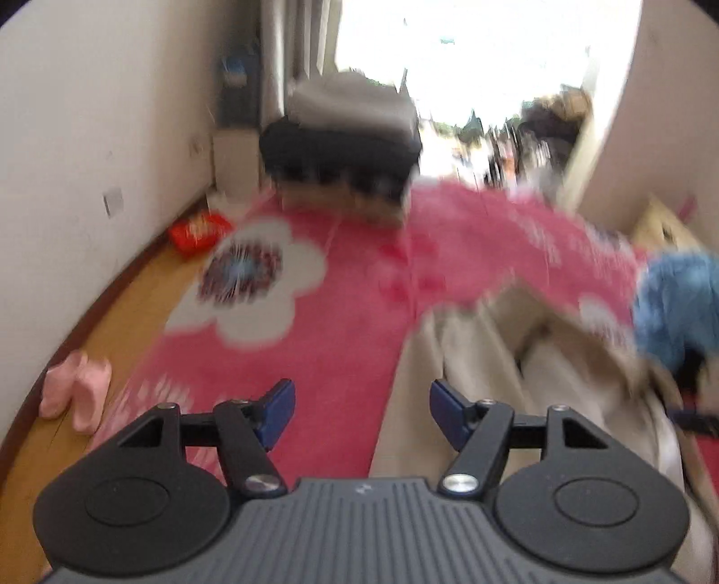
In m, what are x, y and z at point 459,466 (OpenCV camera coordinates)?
(0.021, 0.034, 0.066)

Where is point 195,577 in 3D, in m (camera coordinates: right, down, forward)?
(-0.025, 0.040, 0.034)

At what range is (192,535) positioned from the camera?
4.2 centimetres

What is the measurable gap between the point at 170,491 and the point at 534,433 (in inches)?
3.93

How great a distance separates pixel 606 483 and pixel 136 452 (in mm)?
104

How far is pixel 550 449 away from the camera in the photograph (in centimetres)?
6.5

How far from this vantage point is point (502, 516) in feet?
0.155

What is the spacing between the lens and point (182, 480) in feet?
0.180

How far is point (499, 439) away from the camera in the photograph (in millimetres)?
76

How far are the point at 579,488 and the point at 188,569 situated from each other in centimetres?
7.1

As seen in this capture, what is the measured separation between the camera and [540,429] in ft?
0.294

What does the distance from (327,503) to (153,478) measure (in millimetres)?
37

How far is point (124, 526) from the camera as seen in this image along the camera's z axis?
0.130 ft

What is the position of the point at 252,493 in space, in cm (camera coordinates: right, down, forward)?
(-2.1, 3.5, 5.6)

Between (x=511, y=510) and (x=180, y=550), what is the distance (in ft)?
0.187

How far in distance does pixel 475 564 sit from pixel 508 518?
0.038 feet

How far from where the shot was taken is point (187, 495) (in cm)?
5.1

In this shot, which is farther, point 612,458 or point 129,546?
point 612,458

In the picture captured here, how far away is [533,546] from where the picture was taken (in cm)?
3.9
